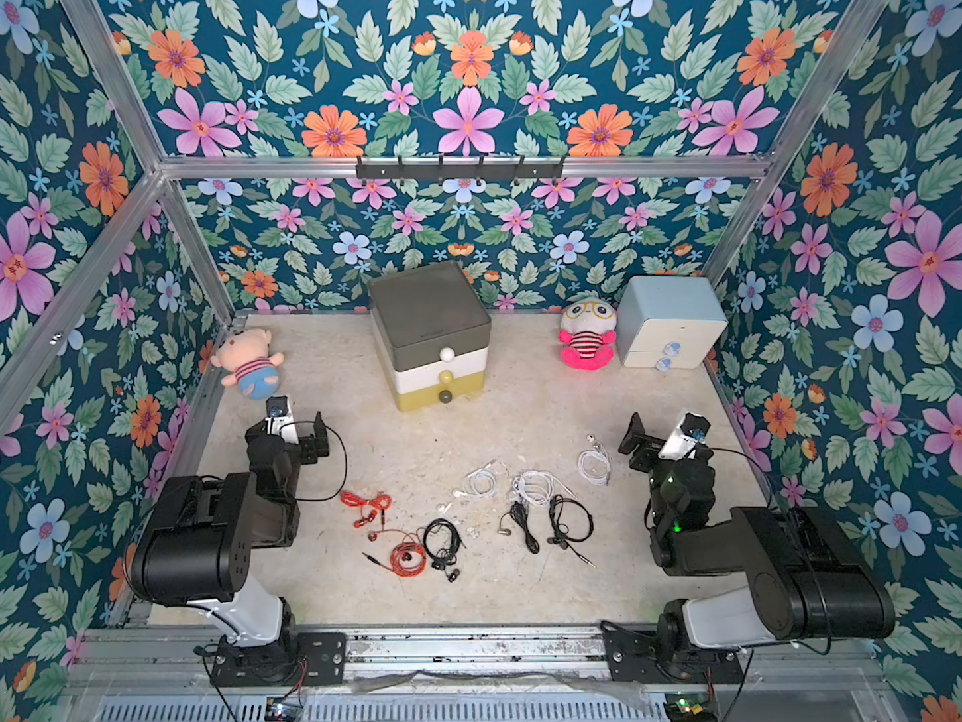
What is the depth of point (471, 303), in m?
0.963
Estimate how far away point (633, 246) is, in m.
1.124
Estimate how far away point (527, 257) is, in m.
1.140
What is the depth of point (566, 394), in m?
1.080
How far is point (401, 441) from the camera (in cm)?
100.5
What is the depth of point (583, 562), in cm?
84.8
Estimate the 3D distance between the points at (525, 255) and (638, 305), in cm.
27.7
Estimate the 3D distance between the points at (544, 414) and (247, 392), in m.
0.631
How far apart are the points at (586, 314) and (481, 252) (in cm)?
28.2
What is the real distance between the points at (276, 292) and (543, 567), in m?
0.874
